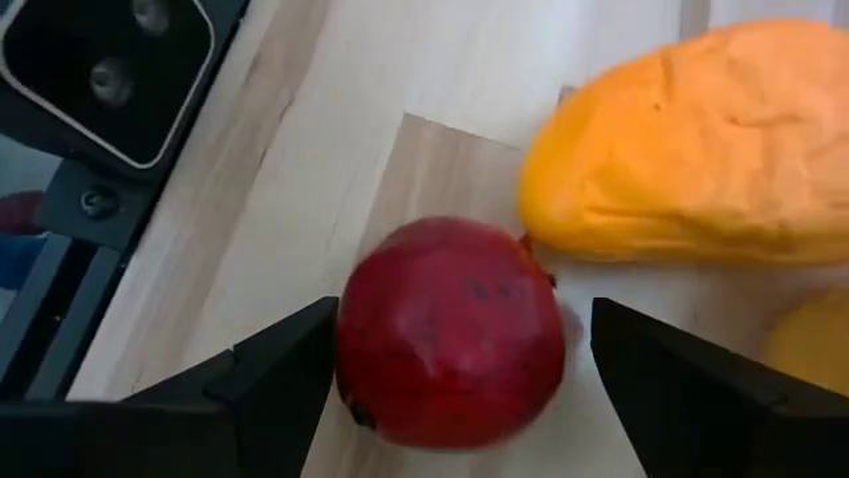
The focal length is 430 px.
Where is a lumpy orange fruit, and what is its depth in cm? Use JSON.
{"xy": [690, 146], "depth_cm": 8.3}
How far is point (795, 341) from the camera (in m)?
0.113
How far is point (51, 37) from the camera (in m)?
0.074
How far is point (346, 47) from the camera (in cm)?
12.6
